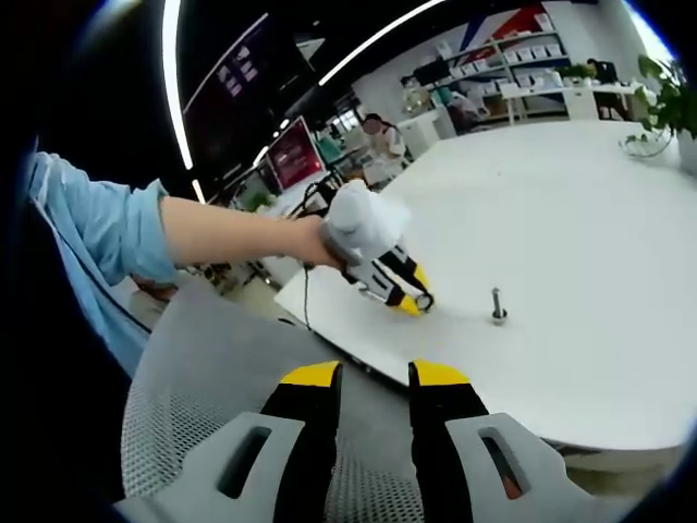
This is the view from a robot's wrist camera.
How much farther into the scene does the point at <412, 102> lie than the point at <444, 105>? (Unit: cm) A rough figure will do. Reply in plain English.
49 centimetres behind.

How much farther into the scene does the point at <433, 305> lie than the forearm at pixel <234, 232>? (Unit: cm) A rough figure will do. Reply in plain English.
10 centimetres behind.

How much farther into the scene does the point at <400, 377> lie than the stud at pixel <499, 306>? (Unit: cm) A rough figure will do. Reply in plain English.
4 centimetres behind.

